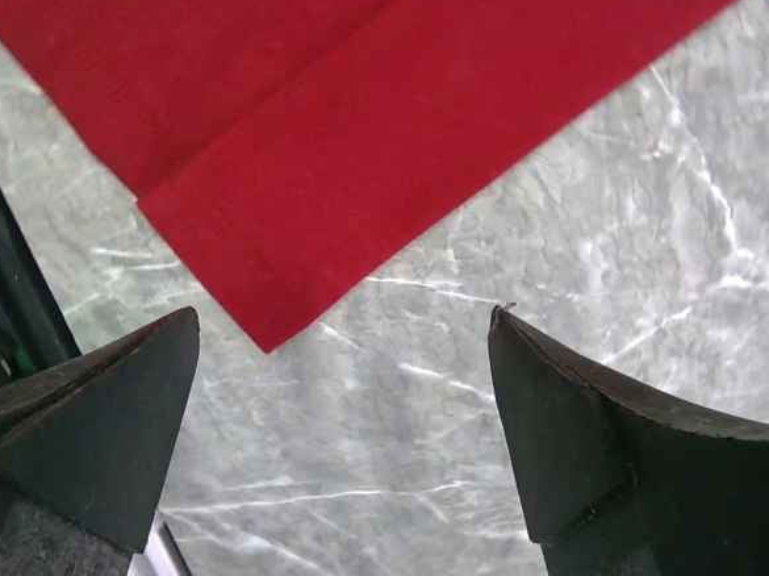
Horizontally, the red cloth near column 297, row 103 is offset from the gripper to the left.
The remaining forward travel before the fingers are even with the red cloth near column 297, row 103 is 97mm.
